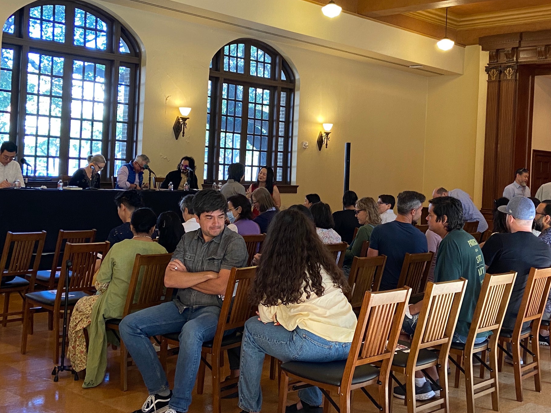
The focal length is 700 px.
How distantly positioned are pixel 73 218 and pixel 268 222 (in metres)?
2.62

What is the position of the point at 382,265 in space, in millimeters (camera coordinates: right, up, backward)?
(709, -390, -4611)

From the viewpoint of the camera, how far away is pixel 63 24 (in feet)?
29.4

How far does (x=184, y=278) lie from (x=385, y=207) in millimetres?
3096

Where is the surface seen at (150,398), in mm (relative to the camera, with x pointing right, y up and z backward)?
(-654, -1007, -3699)

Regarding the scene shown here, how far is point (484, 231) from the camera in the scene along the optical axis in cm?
796

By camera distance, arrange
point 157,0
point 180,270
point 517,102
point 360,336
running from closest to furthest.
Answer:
point 360,336
point 180,270
point 157,0
point 517,102

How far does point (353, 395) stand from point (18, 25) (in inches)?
259

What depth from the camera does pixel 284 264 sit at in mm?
3225

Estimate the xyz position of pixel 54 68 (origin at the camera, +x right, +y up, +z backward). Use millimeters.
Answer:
(-2811, 1763, -9046)

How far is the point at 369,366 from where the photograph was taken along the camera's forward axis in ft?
11.0

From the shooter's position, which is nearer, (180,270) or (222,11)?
(180,270)

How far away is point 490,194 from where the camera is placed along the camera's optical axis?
12.3m

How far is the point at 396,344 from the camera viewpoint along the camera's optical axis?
3260 mm

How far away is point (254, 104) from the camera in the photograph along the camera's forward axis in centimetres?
1122

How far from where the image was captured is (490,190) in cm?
1228

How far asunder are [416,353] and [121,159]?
7055mm

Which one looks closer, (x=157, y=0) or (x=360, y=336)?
(x=360, y=336)

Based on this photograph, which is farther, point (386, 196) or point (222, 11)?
point (222, 11)

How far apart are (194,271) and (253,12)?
6436 mm

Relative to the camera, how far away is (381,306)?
313 cm

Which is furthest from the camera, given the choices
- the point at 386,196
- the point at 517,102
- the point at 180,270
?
the point at 517,102

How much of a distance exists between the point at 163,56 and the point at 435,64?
520cm
